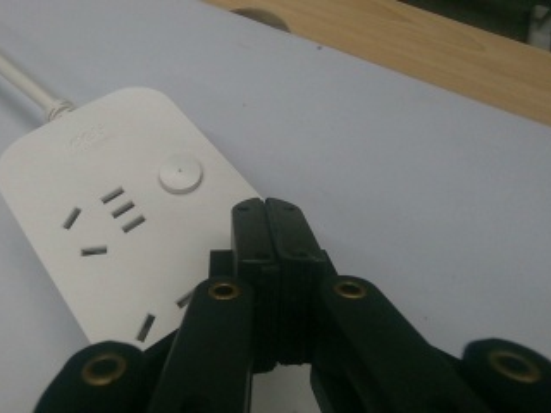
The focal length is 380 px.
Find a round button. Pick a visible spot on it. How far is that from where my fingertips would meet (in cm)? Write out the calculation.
Where the fingertips would meet: at (251, 228), depth ≈ 11.2 cm
Round button: at (179, 176), depth ≈ 12.3 cm
Forward = object depth - fingertip depth = 12.3 - 11.2 = 1.1 cm
Right of the fingertips ≈ -2.2 cm
Down from the fingertips ≈ -1.6 cm
Straight-line distance = √(forward² + right² + down²) = √(1.1² + (-2.2)² + (-1.6)²) = 2.9 cm
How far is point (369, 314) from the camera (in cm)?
6.4
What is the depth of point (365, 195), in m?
0.17
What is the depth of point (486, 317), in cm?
14.3
